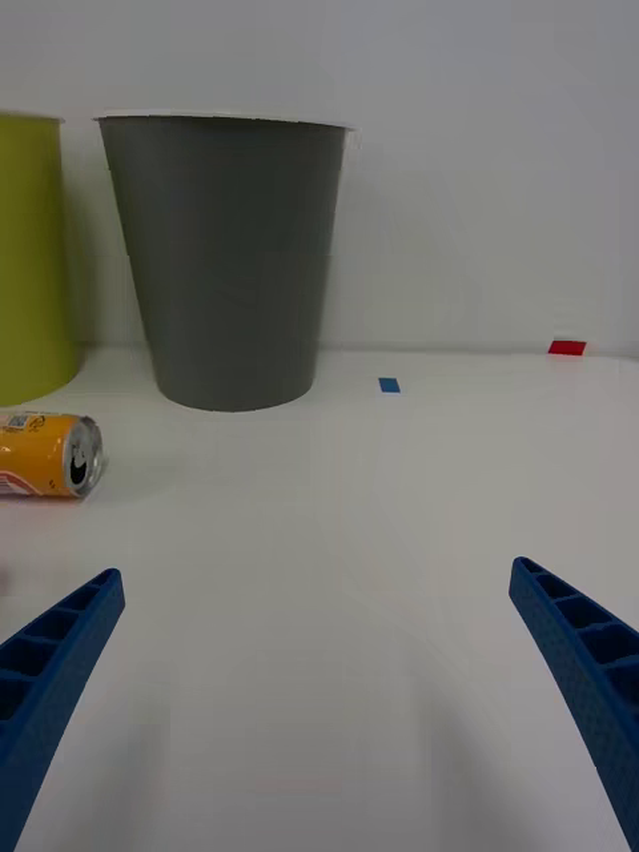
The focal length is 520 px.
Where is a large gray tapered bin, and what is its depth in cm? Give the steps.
Position in the image: (226, 249)
Endpoints: (203, 407), (222, 118)
Apparent span = √((222 − 203)² + (407 − 118)²) = 290 px
Physical span ≈ 22.7 cm
Distance from the camera = focal length × physical span ÷ apparent span = 520 × 22.7 ÷ 290 = 40.7 cm
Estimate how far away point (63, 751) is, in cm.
19.7
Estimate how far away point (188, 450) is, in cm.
40.3
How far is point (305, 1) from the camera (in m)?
0.460
